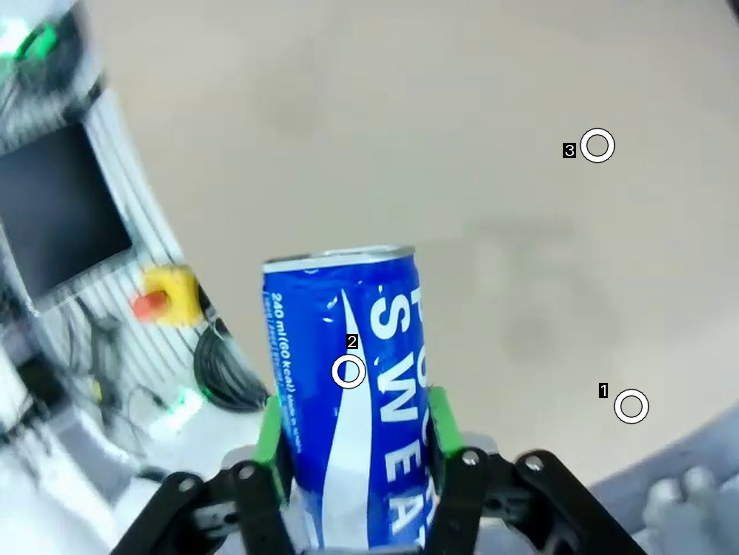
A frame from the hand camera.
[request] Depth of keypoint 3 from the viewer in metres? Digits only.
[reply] 0.288
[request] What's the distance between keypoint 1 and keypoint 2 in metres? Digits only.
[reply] 0.364
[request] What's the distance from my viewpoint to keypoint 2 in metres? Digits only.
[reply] 0.114
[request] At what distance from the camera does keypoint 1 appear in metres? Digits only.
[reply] 0.343
